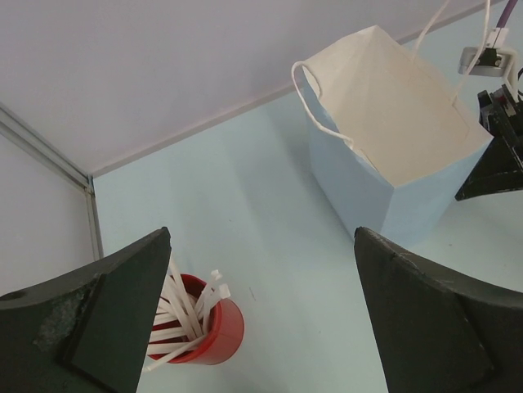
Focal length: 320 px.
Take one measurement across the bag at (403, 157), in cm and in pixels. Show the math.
Physical size ≈ 28.5 cm
Endpoints: (358, 32), (429, 230)
Size in pixels = sqrt((429 - 358)^2 + (230 - 32)^2) = 210 px
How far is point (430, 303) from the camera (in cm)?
8.2
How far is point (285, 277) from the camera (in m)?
0.537
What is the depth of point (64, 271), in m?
0.545
